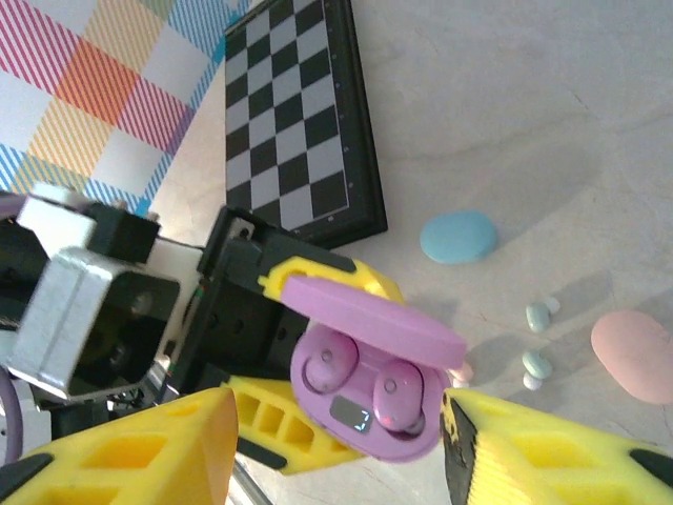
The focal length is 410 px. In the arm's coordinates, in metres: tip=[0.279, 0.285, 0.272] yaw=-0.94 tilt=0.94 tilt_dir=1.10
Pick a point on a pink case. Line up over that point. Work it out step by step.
Pink case: at (372, 321)
Going straight down, the gripper lands at: (412, 406)
Gap right in the picture ≈ 0.002 m
Gap up in the picture ≈ 0.022 m
Picture right, in the arm's axes = (cos(yaw), sin(yaw)) = (cos(-0.94), sin(-0.94)) = (0.590, -0.808)
Picture up, in the arm's axes = (-sin(yaw), cos(yaw)) = (0.808, 0.590)
Move = gap right × picture right + gap up × picture up = 0.002 × (0.590, -0.808) + 0.022 × (0.808, 0.590) = (0.019, 0.011) m
Target = tip + move = (0.279, 0.285) + (0.019, 0.011) = (0.298, 0.296) m
Distance to move = √(0.019² + 0.011²) = 0.022 m
Lined up before moving (within 0.02 m)? 0.022 ≥ 0.02, so no
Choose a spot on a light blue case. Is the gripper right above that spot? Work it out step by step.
Light blue case: at (459, 236)
Going straight down, the gripper lands at: (412, 406)
Gap right in the picture ≈ -0.025 m (measured in the arm's xy plane; from this camera angle, the point appears right of the landing spot)
Gap up in the picture ≈ 0.127 m
Picture right, in the arm's axes = (cos(yaw), sin(yaw)) = (cos(-0.94), sin(-0.94)) = (0.590, -0.808)
Picture up, in the arm's axes = (-sin(yaw), cos(yaw)) = (0.808, 0.590)
Move = gap right × picture right + gap up × picture up = -0.025 × (0.590, -0.808) + 0.127 × (0.808, 0.590) = (0.088, 0.095) m
Target = tip + move = (0.279, 0.285) + (0.088, 0.095) = (0.367, 0.380) m
Distance to move = √(0.088² + 0.095²) = 0.129 m
Lined up (within 0.02 m)? 0.129 ≥ 0.02, so no
